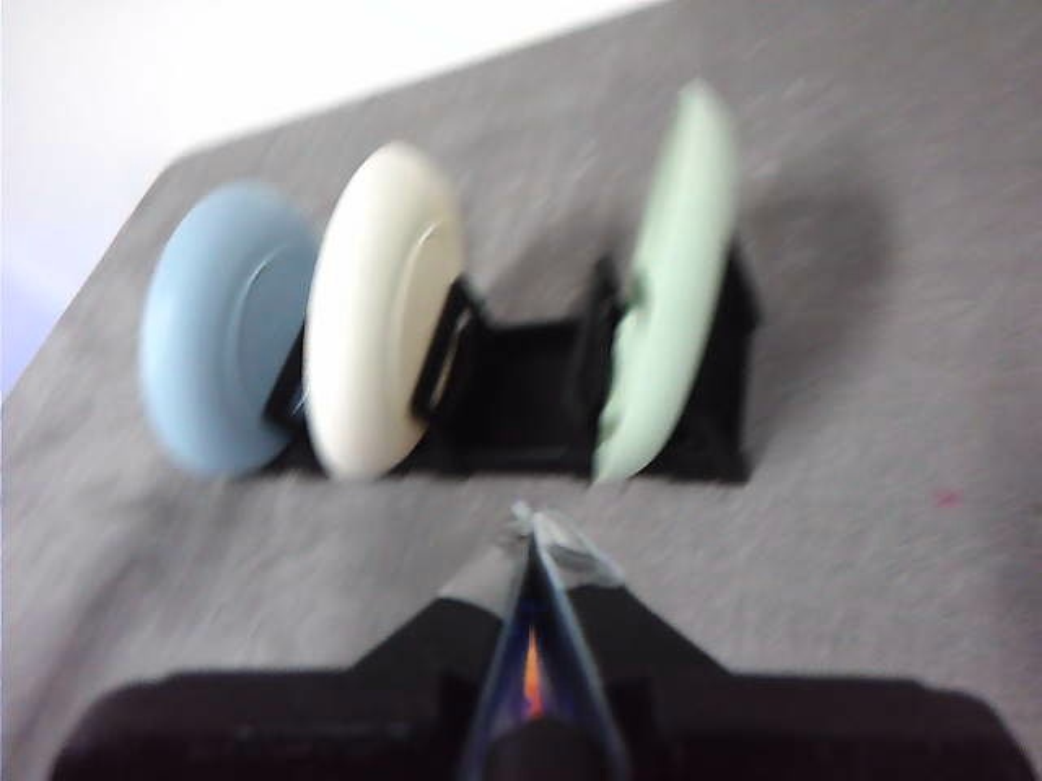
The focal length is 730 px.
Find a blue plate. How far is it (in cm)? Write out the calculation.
Location: (220, 326)
Edge pixels: (202, 471), (244, 182)
Span in the image = √((244 - 202)² + (471 - 182)²) = 292 px
Real span ≈ 18.8 cm
Depth = focal length × real span / span in the image = 730 × 18.8 / 292 = 47.0 cm
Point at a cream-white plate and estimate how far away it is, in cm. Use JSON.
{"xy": [383, 300], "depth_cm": 36.1}
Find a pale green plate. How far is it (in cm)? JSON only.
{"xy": [668, 277], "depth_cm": 26.8}
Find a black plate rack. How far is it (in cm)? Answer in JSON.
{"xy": [529, 392], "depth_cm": 48.9}
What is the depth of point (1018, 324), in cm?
37.3
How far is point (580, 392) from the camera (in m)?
0.395
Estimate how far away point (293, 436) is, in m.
0.500
